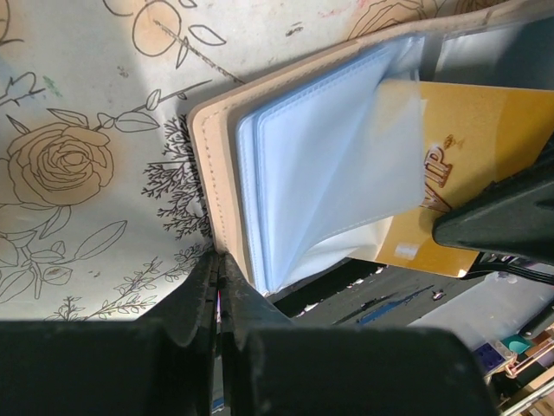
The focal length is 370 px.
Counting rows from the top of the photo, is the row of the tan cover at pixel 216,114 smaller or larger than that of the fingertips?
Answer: smaller
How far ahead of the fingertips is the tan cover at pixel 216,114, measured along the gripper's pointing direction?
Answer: 0.5 centimeters
